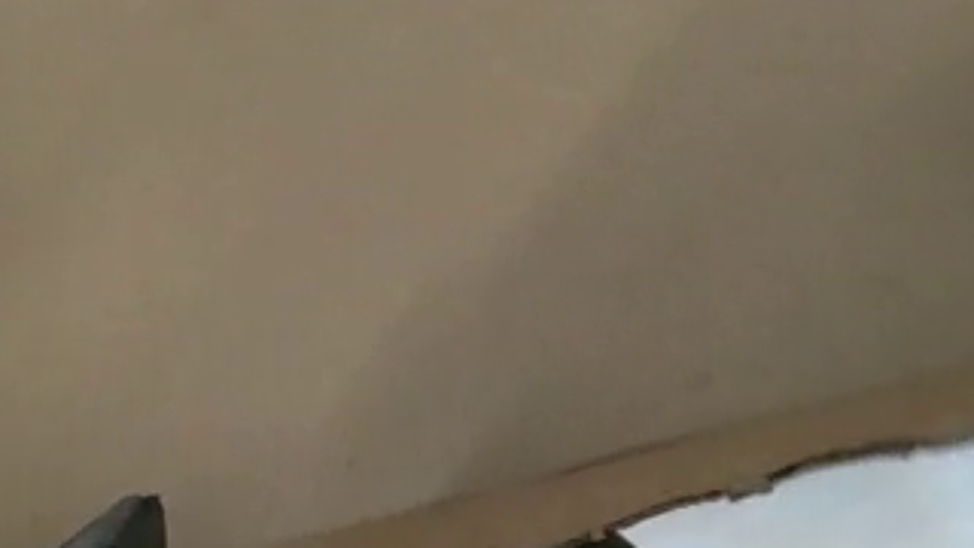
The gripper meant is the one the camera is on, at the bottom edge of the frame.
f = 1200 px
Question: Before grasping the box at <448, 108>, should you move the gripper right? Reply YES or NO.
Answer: YES

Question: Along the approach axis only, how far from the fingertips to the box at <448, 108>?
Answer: 0.091 m

